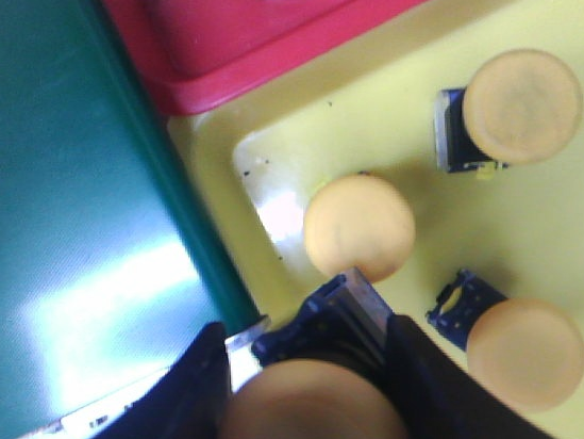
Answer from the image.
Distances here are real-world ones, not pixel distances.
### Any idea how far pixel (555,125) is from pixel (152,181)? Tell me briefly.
roughly 13.9 cm

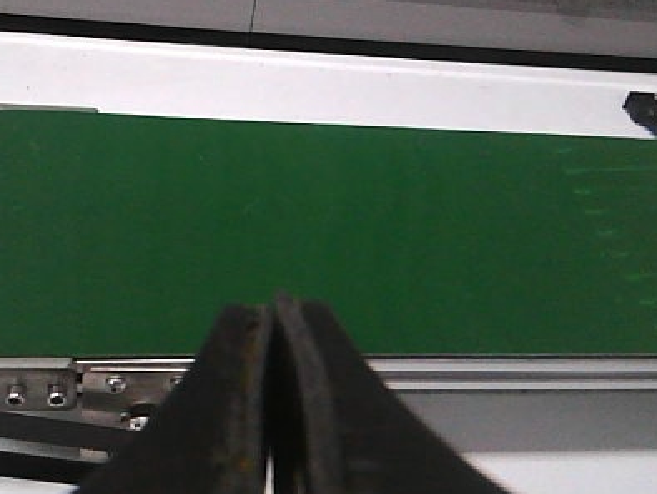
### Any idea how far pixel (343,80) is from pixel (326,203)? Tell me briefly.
roughly 22.6 cm

